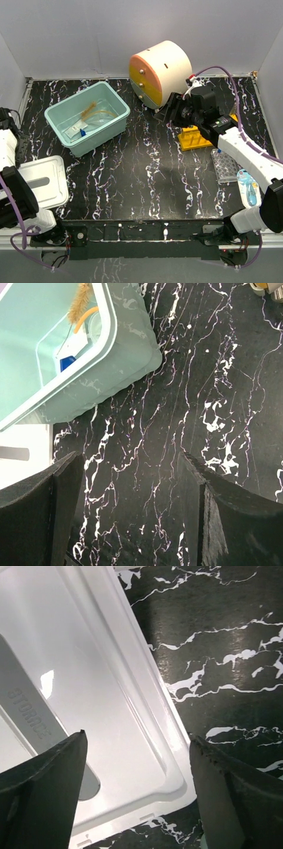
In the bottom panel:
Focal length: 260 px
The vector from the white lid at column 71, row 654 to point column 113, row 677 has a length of 3.6 cm.
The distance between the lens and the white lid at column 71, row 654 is 19.3 cm.
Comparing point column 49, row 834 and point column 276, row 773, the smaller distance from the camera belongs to point column 49, row 834.
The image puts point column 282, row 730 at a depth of 25.2 cm.
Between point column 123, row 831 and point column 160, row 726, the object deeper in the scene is point column 123, row 831.
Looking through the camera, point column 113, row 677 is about 20.5 cm away.
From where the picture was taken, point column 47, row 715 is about 20.9 cm away.
